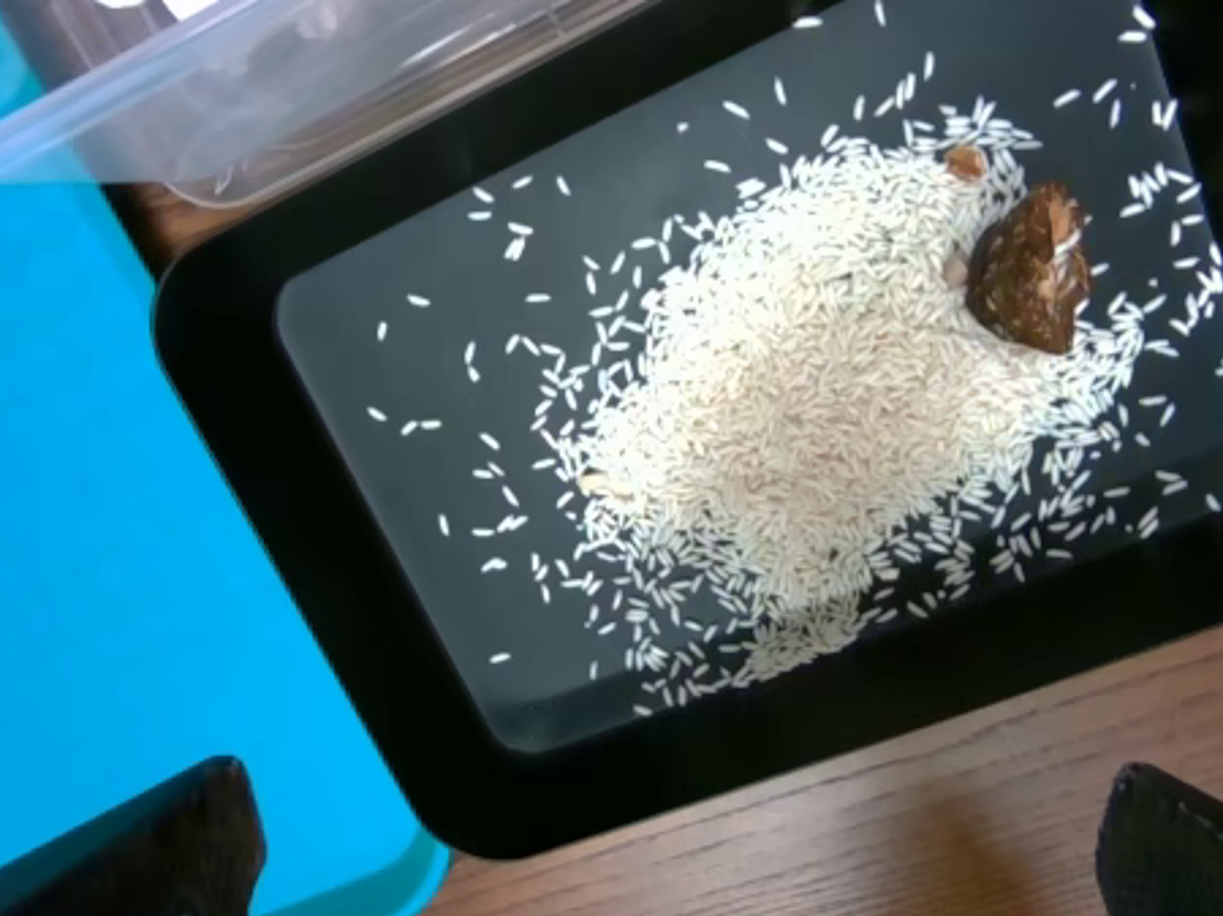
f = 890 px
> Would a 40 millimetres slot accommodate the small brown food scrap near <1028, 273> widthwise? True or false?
true
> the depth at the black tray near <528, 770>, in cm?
I'd estimate 28.2 centimetres.
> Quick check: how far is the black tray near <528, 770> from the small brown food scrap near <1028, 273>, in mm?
Just about 206 millimetres.
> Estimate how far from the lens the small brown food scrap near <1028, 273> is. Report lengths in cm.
20.6 centimetres from the camera.
